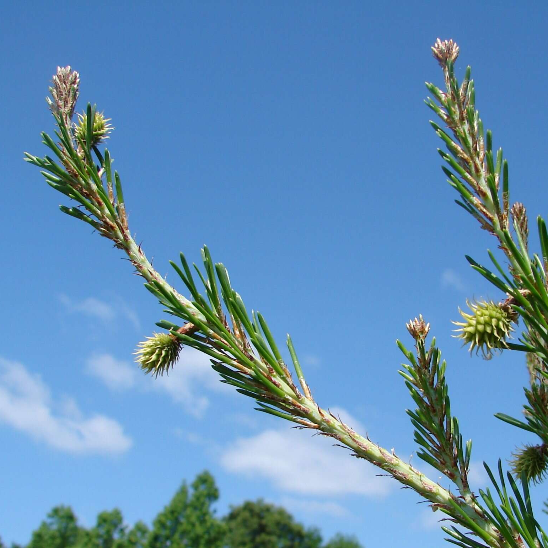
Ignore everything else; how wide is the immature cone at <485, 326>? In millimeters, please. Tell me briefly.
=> Maybe 16 millimeters.
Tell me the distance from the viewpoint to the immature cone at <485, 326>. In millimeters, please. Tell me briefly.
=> Roughly 208 millimeters from the viewpoint.
